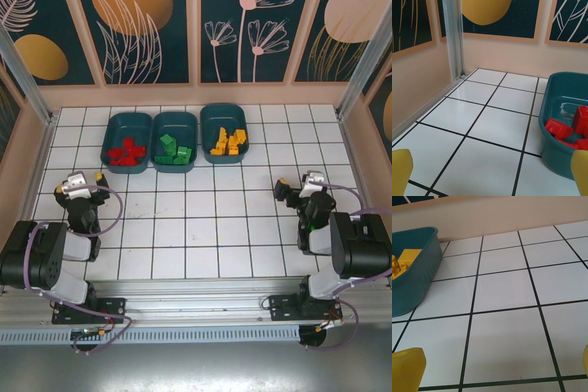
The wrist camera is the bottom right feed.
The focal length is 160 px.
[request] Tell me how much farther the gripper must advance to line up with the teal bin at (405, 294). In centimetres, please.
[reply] approx. 14.8 cm
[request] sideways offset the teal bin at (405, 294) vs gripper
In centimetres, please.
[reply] 14.3 cm to the left
